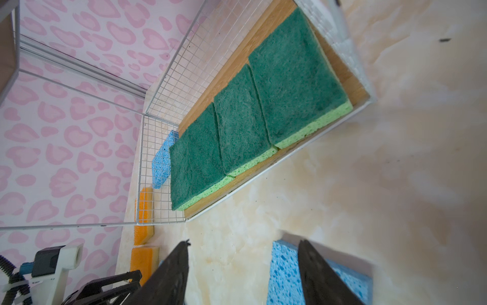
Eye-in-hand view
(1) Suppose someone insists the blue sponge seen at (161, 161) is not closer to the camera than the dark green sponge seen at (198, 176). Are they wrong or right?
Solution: right
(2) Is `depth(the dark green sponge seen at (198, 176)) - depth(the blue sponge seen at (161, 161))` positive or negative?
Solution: negative
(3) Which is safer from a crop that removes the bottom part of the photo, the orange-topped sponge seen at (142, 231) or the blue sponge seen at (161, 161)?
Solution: the blue sponge
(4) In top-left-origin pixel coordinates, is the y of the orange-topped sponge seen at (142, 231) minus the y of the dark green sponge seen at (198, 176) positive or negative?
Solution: positive
